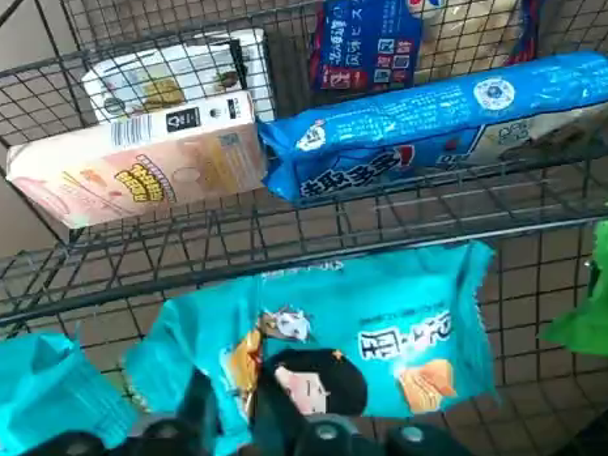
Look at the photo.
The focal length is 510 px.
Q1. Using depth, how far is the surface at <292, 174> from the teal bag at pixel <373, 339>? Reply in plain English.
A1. Estimated: 18.9 cm.

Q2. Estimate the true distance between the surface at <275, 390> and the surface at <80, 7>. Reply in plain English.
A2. They're about 42.6 cm apart.

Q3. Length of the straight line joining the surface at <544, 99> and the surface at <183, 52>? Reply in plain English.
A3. They're about 27.1 cm apart.

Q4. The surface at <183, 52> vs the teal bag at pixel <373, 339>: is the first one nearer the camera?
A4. No.

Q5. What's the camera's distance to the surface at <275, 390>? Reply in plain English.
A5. Approximately 13.1 cm.

